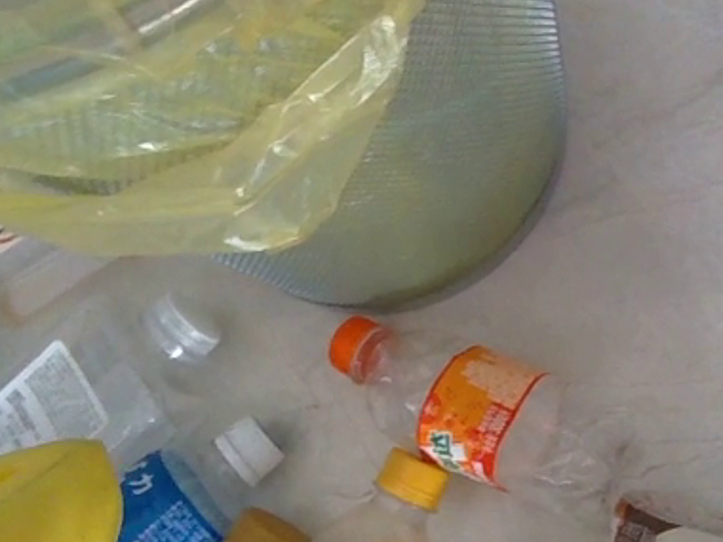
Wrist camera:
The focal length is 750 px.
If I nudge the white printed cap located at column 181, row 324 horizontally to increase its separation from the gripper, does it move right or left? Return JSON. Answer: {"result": "left"}
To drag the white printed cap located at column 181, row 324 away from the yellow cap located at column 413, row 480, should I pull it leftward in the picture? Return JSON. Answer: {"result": "yes"}
